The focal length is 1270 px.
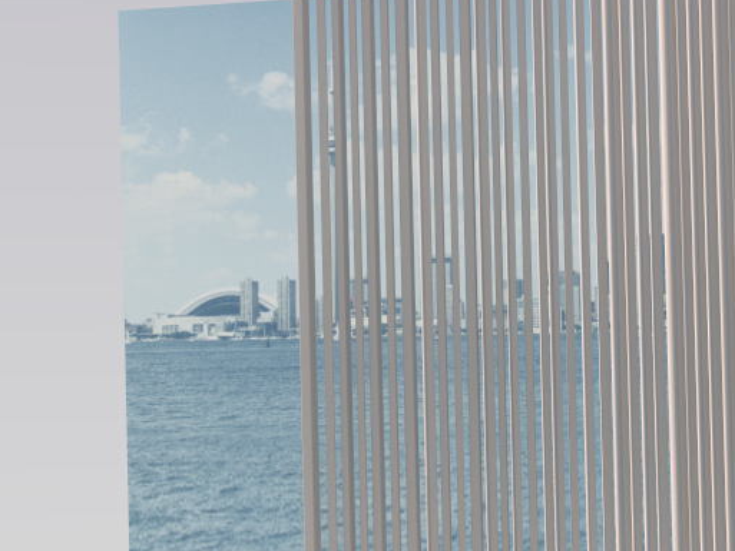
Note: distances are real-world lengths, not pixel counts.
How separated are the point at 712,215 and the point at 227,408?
3067cm

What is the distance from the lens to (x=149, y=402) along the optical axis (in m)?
32.8

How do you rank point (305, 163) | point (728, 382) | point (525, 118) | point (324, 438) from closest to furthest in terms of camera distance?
point (305, 163), point (525, 118), point (728, 382), point (324, 438)

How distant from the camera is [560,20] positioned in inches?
87.7

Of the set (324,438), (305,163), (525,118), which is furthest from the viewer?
(324,438)

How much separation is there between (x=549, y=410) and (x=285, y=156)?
30700mm

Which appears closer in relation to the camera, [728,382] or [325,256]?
[325,256]

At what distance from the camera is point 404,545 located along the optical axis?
104 feet

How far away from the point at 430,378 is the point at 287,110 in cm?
3093

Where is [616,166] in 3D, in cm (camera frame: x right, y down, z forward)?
(44, -19, 225)

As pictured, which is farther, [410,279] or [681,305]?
[681,305]

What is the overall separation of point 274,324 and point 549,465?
99.7 ft

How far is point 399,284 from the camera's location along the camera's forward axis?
3202 centimetres

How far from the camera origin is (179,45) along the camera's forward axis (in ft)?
109

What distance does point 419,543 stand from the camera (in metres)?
2.09

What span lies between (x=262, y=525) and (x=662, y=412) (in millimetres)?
30735

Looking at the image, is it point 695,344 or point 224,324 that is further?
point 224,324

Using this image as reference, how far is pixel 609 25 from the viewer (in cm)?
228

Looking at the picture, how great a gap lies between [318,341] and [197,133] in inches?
246

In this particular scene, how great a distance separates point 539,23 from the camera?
86.9 inches

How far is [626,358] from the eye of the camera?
223cm

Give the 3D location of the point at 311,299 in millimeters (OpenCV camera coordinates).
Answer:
(-90, 40, 2045)

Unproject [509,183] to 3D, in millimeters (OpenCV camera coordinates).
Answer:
(240, -155, 2169)
